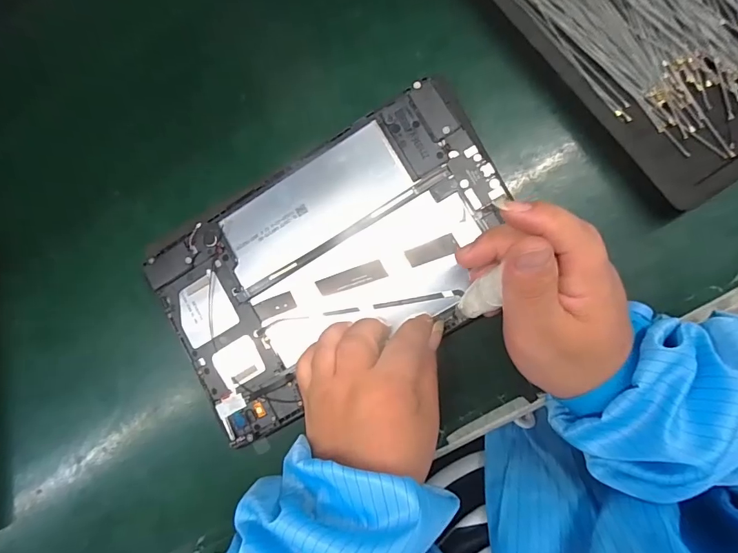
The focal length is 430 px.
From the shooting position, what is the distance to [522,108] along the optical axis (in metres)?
0.301

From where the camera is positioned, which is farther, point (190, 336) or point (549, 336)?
point (190, 336)

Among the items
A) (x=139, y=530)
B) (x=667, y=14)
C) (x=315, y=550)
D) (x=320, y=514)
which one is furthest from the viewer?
(x=139, y=530)

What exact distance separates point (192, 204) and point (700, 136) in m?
0.349

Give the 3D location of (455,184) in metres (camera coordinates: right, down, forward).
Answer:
(0.054, -0.059, 0.275)

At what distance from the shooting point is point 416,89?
0.921 ft

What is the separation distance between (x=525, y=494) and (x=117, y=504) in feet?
0.998

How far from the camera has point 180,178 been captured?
33.6cm

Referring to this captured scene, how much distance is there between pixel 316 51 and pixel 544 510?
1.115ft

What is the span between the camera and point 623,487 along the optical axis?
22.7 centimetres

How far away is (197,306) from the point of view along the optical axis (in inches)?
11.77

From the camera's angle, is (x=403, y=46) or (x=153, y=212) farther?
(x=153, y=212)

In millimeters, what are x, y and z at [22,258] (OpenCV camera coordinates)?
(-289, -15, 342)

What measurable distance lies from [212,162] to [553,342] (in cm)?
27.7

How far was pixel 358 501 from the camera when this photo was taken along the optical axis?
20.1 cm

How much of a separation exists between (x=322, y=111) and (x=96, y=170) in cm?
20.0

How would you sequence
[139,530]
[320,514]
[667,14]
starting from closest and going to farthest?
[320,514]
[667,14]
[139,530]

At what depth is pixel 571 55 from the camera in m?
0.279

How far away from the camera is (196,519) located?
32.6 cm

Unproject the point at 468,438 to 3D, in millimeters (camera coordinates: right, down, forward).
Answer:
(68, 112, 296)

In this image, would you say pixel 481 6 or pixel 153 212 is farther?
pixel 153 212

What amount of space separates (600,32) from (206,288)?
30.9 cm

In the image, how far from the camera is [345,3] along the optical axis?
12.26 inches
